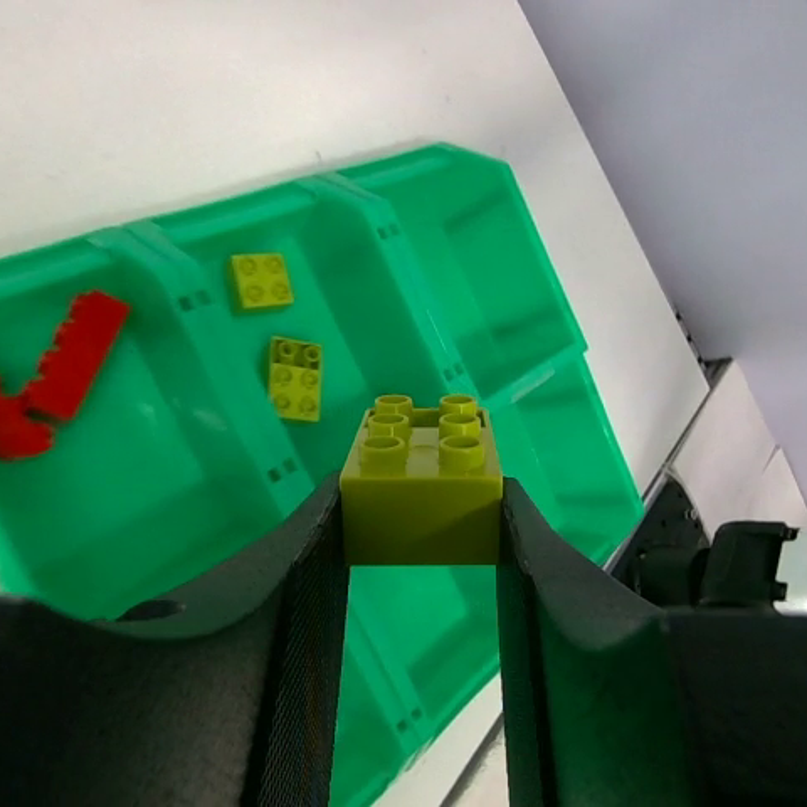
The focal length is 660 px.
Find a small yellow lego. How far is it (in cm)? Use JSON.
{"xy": [263, 284], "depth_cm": 38.5}
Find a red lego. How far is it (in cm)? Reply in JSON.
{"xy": [69, 369], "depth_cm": 30.6}
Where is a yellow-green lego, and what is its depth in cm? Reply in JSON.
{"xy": [419, 479], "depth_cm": 12.9}
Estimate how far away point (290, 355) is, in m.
0.39
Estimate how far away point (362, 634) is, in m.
0.34
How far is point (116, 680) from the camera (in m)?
0.04
